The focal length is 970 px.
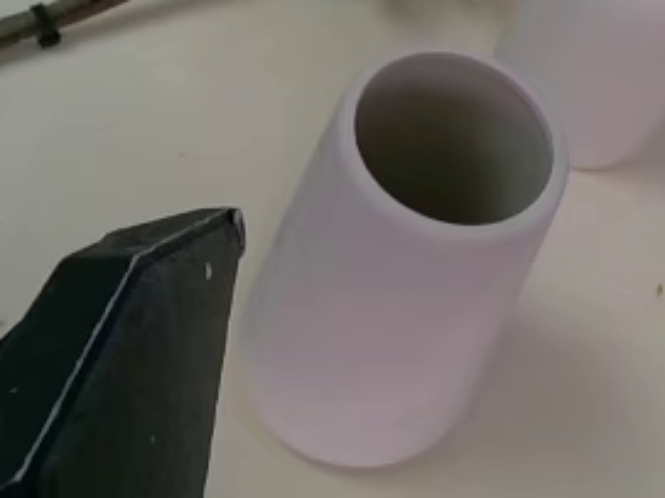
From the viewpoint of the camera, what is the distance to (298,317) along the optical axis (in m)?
0.278

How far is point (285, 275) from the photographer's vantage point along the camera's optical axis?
278 mm

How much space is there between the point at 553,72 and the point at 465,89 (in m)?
0.125

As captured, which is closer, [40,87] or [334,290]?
[334,290]

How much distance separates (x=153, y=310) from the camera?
0.258 ft

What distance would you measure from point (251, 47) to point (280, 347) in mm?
159

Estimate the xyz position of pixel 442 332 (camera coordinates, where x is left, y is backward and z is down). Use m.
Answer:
(-0.029, -0.254, 0.021)

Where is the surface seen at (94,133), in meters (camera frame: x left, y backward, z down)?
(0.088, -0.376, -0.044)

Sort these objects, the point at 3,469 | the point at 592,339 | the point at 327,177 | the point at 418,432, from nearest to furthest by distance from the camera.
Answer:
the point at 3,469 → the point at 327,177 → the point at 418,432 → the point at 592,339

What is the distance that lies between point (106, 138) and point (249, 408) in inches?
4.63

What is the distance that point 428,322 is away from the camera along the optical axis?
0.821 ft

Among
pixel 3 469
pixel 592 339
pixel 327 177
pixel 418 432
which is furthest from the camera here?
pixel 592 339

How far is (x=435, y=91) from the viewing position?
25.2cm

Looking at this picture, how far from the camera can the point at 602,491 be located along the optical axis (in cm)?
33.9

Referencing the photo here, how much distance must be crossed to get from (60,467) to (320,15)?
373 mm

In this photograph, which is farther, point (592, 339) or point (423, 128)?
point (592, 339)

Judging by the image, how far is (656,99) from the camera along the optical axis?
1.202 feet

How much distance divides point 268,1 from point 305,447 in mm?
196

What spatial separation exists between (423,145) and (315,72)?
0.151m

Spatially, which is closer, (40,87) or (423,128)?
(423,128)

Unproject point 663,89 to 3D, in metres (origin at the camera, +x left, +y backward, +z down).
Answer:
(-0.129, -0.362, -0.062)

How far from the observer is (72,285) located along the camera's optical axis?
0.078 meters

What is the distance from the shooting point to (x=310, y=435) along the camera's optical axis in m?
0.317
